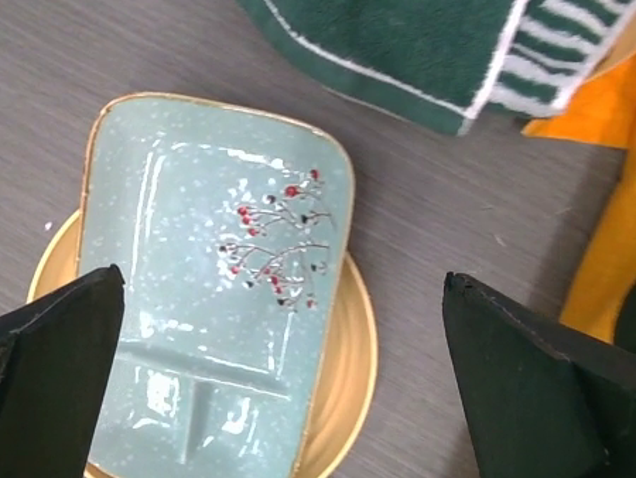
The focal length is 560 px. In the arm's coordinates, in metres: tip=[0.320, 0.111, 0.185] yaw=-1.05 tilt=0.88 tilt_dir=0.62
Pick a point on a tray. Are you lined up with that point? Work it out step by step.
Tray: pixel (211, 303)
Where the gripper would land if it went straight down: (316, 252)
Error right in the image ≈ -0.057 m
Error up in the image ≈ -0.029 m
Image right, in the arm's axes = (cos(yaw), sin(yaw)) = (cos(-1.05), sin(-1.05)) = (0.498, -0.867)
Image up, in the arm's axes = (-sin(yaw), cos(yaw)) = (0.867, 0.498)
Move = error right × image right + error up × image up = -0.057 × (0.498, -0.867) + (-0.029) × (0.867, 0.498) = (-0.054, 0.035) m
Goal = tip + move = (0.320, 0.111) + (-0.054, 0.035) = (0.266, 0.146) m
Length of the move = √((-0.054)² + 0.035²) = 0.064 m
Lined up (within 0.02 m)? 0.064 ≥ 0.02, so no
